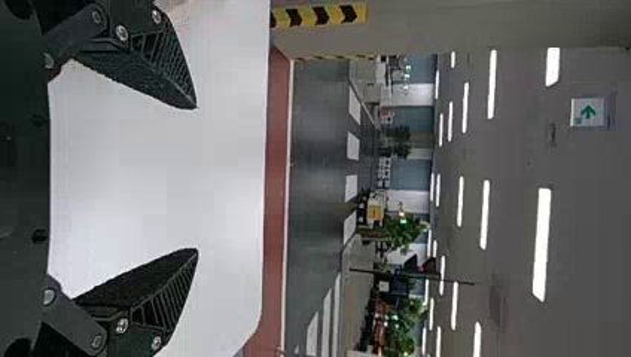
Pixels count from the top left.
Operator: The green arrow sign at (588, 112) vs pixel (341, 295), which is nearer the lens?
Robot: The green arrow sign at (588, 112) is closest.
Operator: Does pixel (426, 46) or pixel (323, 278) sit farther from the camera?
Robot: Pixel (323, 278).
Operator: Determine whether pixel (433, 31) or pixel (299, 182) is closer to the camera.
Robot: Should be pixel (433, 31).
Operator: Tell me if pixel (320, 17) is farther away than pixel (502, 336). (yes/no)
Robot: no
Operator: how far away is the green arrow sign at (588, 112) from pixel (341, 295)
Round it.
Robot: Straight line: 516 cm.
